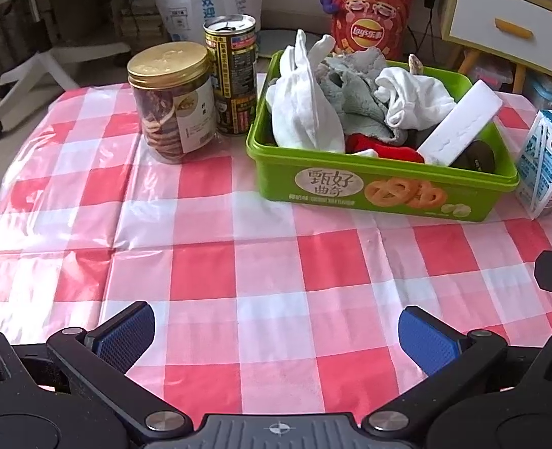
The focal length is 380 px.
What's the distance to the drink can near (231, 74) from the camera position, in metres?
Relative to the camera, the drink can near (231, 74) sits at a depth of 0.365 metres.

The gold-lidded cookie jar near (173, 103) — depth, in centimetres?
The gold-lidded cookie jar near (173, 103) appears at a camera distance of 34.0 centimetres.

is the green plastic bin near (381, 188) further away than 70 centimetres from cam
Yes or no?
no

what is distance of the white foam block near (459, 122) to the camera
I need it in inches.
From the viewpoint of this photo, the white foam block near (459, 122) is 11.4 inches away.

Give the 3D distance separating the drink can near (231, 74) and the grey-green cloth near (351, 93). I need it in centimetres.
Taking depth into account, the drink can near (231, 74) and the grey-green cloth near (351, 93) are 12.5 centimetres apart.

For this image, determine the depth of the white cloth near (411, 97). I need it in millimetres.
The z-distance from the camera to the white cloth near (411, 97) is 314 millimetres.

